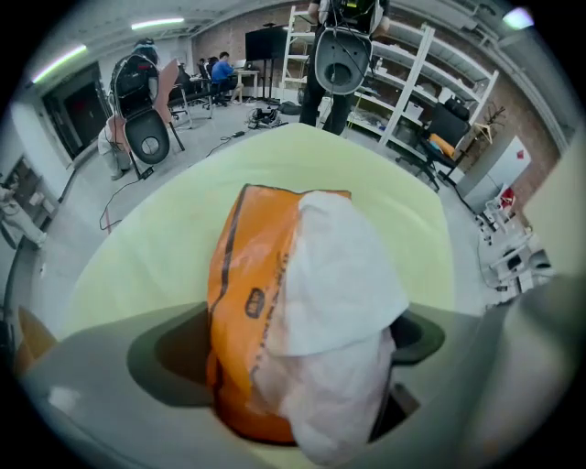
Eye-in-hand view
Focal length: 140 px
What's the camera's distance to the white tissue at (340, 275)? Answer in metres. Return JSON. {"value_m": 0.064}
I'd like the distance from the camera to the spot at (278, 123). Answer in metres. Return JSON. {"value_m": 1.461}
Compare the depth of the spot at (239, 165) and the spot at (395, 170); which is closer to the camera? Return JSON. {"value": "spot at (239, 165)"}
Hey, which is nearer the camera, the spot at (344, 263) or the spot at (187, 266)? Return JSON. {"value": "spot at (344, 263)"}
